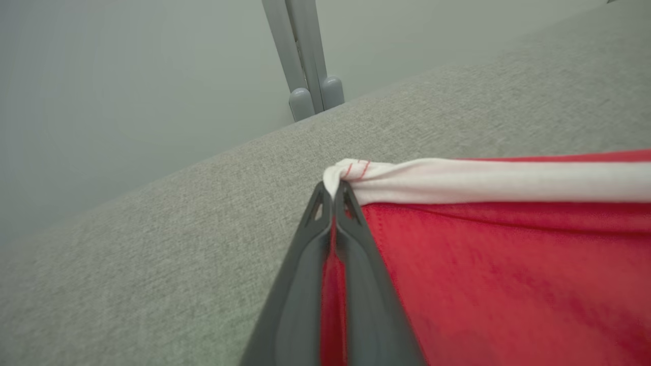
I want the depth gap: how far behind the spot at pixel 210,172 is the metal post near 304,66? 10.0 inches
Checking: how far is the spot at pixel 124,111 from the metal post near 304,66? 10.7 inches
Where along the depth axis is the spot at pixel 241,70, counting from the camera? 14.5 inches
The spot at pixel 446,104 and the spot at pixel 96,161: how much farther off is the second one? 8.1 inches
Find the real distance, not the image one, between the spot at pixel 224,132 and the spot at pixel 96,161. 7.5 inches
